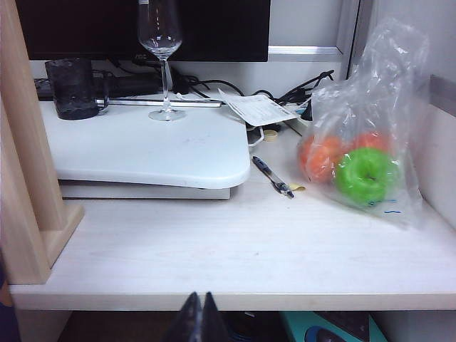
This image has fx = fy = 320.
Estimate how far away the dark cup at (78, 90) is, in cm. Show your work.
Real span: about 10.6 cm
Edges: (71, 58), (85, 117)
Span in the image = sqrt((85 - 71)^2 + (117 - 58)^2) = 61 px
Distance = focal length * real span / span in the image = 320 * 10.6 / 61 = 55.6 cm
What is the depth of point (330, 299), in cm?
33.1
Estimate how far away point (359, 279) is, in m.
0.346
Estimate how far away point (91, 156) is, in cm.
47.5
